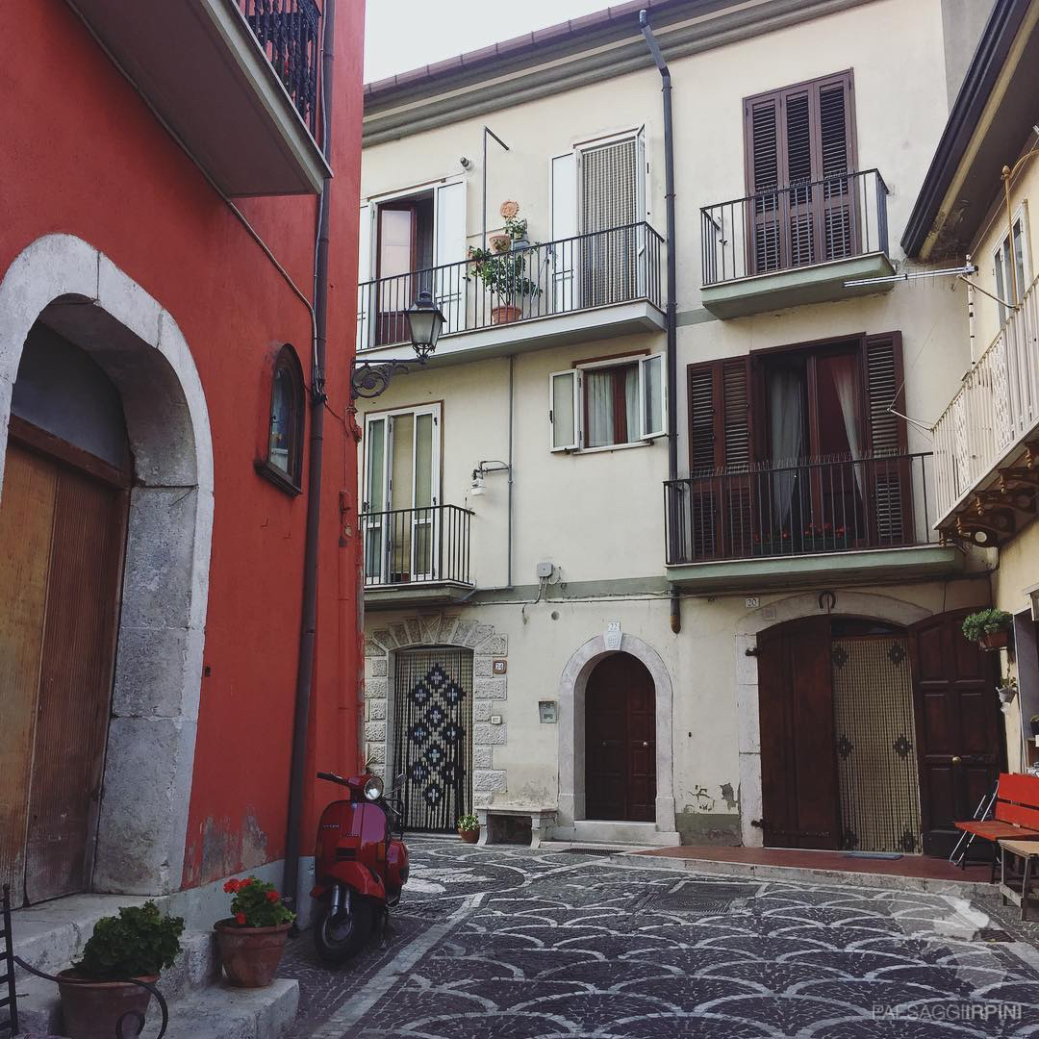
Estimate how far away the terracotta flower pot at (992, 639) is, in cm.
1067.2
